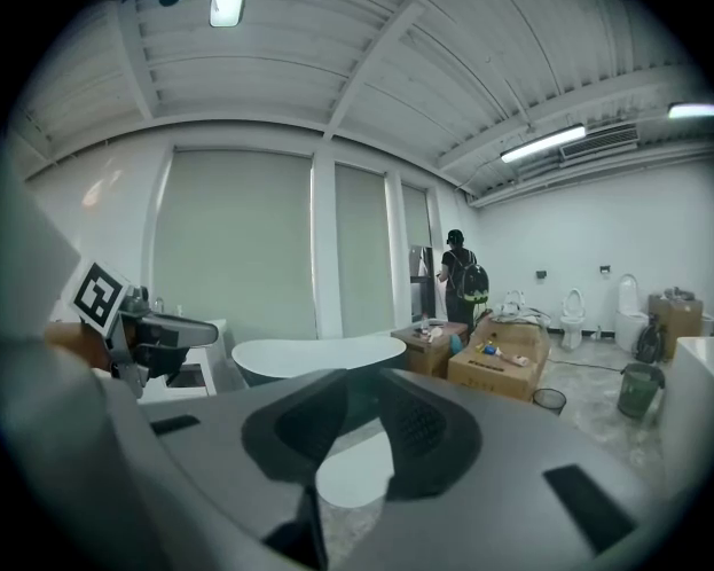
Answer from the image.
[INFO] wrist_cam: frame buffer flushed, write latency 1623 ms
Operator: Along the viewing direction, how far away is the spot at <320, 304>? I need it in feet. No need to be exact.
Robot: 5 ft
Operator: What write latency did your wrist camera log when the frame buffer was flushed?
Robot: The logged write latency was 1623 ms.
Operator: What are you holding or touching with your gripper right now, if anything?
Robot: Nothing, it's empty
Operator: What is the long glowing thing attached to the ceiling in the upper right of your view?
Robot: A fluorescent light
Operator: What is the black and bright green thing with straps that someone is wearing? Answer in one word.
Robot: Backpack
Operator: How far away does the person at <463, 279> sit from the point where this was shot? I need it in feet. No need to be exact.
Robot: 5 ft
